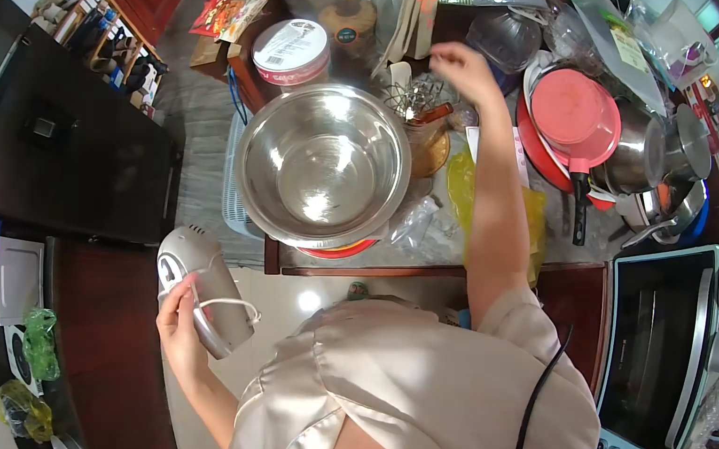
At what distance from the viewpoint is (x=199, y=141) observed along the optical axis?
4.799ft

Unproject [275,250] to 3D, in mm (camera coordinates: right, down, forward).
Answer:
(-179, 55, 600)

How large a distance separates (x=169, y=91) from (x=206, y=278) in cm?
184.5

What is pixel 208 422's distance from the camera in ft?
0.93

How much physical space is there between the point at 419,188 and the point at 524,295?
368mm

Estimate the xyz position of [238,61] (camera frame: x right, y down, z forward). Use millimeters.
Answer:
(-159, -222, 321)

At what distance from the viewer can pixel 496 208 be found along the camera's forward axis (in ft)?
1.09

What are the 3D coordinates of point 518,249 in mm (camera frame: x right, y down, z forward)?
(201, 29, 325)

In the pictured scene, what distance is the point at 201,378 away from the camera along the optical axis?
11.43 inches

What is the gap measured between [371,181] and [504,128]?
0.729ft

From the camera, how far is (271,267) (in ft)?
1.97

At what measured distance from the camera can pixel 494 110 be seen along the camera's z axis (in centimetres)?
32.4

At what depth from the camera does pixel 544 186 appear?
65.0 cm

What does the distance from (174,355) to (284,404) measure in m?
0.17

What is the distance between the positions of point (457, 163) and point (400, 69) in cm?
25.6

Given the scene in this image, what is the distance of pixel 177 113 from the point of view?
1.46m

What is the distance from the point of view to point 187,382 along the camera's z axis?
0.899ft
